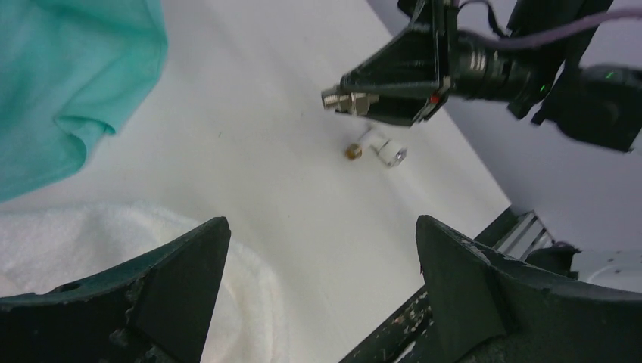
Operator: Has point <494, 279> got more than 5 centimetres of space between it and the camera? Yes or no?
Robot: yes
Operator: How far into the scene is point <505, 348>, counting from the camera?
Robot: I'd estimate 7.6 centimetres.
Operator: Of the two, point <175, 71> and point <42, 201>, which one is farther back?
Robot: point <175, 71>
